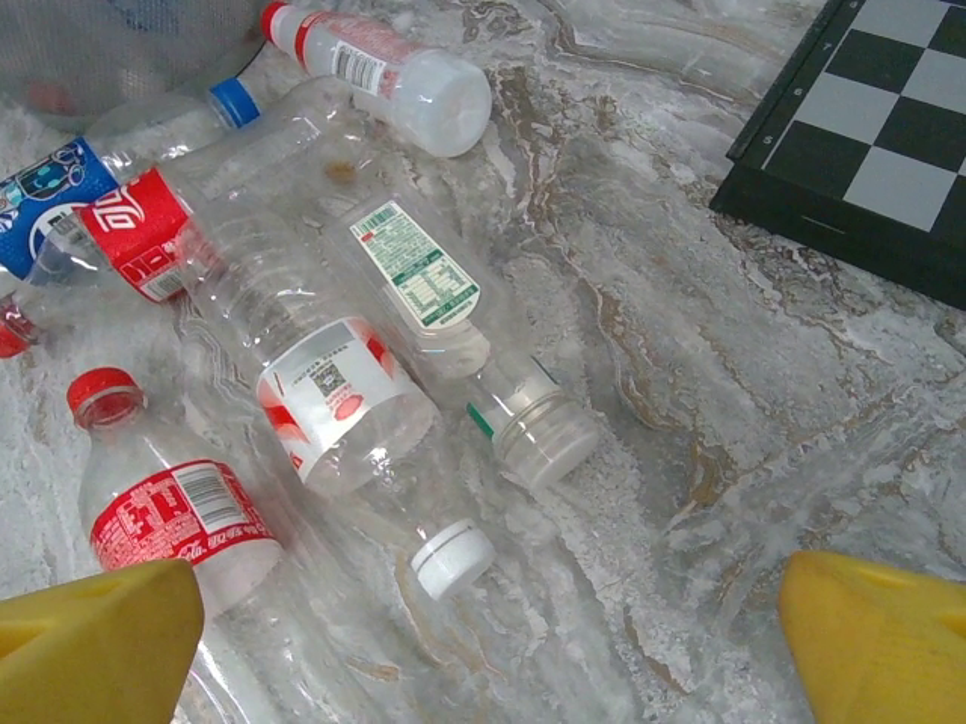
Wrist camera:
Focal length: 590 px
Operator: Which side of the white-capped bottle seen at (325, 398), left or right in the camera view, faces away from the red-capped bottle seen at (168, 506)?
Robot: Right
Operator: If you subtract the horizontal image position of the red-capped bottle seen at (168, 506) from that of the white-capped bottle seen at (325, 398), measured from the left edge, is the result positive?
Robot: Yes
